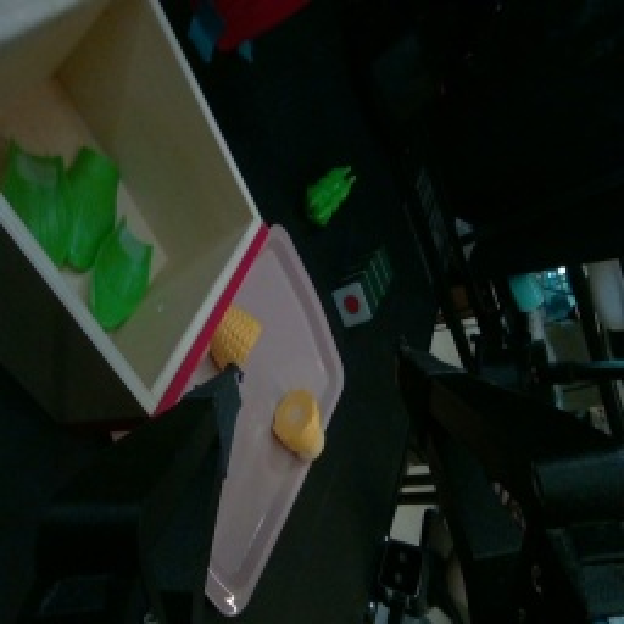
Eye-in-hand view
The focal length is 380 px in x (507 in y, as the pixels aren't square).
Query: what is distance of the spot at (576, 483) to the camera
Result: 7.2 cm
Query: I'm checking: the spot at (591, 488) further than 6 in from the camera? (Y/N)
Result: N
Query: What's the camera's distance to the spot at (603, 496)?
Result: 7.2 cm
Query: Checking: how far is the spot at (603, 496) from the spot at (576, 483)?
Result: 0.5 cm
